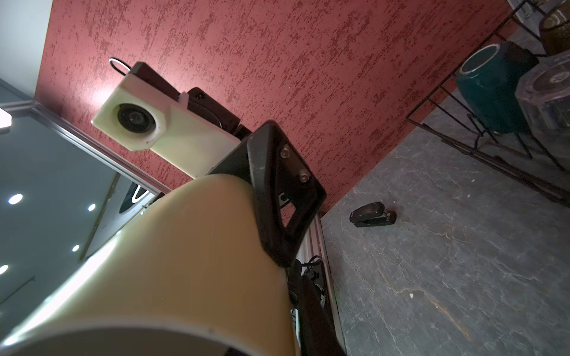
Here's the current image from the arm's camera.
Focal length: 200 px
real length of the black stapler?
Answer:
~99 millimeters
